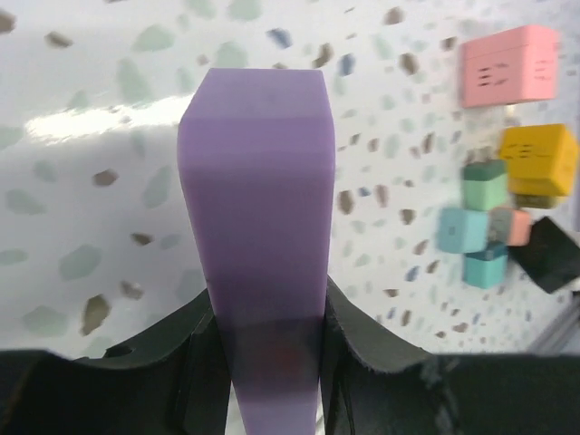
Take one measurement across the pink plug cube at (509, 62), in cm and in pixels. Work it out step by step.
Physical size ≈ 5.9 cm
Opposite edges: (507, 31), (512, 102)
Size in the image = √((512 - 507)² + (102 - 31)²) = 71 px
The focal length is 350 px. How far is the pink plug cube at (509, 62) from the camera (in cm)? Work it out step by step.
Distance from the camera = focal length · physical size / size in the image = 350 · 5.9 / 71 = 29.1 cm
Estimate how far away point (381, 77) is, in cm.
27.3
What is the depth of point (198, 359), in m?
0.080
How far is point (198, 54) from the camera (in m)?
0.191
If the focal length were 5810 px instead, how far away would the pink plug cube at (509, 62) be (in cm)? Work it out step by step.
Distance from the camera = focal length · physical size / size in the image = 5810 · 5.9 / 71 = 482.8 cm
